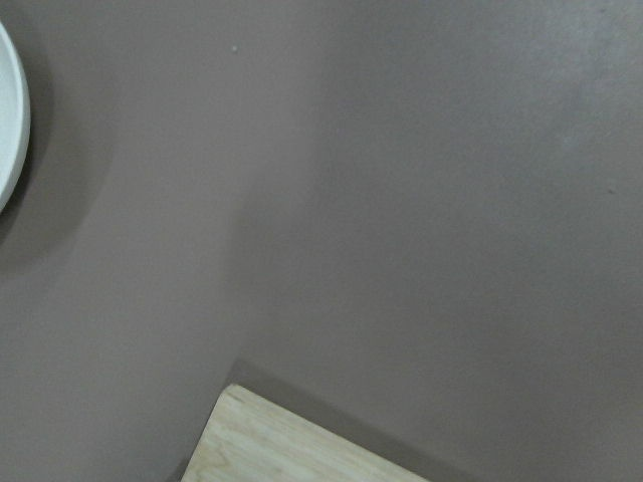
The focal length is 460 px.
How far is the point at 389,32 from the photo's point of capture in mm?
265

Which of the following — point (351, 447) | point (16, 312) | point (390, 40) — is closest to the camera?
point (351, 447)

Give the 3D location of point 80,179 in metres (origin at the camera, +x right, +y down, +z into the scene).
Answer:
(-0.148, -0.037, 0.285)

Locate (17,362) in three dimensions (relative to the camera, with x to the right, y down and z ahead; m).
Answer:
(-0.187, 0.075, 0.284)

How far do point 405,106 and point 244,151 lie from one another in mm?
96

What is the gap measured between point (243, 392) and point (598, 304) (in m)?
0.19

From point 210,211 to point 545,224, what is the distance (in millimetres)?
187

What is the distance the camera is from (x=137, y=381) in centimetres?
27.4

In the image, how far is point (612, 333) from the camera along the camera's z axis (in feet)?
0.79

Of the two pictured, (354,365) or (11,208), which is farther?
(11,208)

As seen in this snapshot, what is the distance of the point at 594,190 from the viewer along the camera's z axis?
9.71 inches

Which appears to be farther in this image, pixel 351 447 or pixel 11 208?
pixel 11 208

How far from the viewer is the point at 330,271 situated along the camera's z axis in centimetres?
26.2

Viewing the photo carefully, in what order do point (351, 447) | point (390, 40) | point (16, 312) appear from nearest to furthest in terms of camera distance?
point (351, 447), point (390, 40), point (16, 312)

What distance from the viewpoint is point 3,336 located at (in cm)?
28.6

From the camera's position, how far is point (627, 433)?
238 mm

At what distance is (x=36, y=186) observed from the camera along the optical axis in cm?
28.8

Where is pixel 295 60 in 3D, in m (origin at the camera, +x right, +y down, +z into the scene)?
(-0.016, -0.104, 0.271)

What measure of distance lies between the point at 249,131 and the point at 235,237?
63mm

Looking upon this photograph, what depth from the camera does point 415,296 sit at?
0.839ft

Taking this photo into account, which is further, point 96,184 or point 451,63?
point 96,184

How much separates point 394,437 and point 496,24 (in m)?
0.23

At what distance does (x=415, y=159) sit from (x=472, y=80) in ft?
0.17
